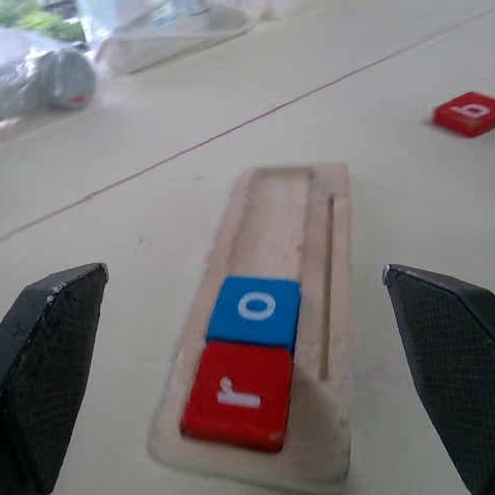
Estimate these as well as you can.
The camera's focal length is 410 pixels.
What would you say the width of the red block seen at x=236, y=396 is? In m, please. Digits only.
0.032
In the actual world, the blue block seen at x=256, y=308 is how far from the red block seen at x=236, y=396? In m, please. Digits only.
0.038
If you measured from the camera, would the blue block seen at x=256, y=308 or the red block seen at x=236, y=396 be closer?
red block
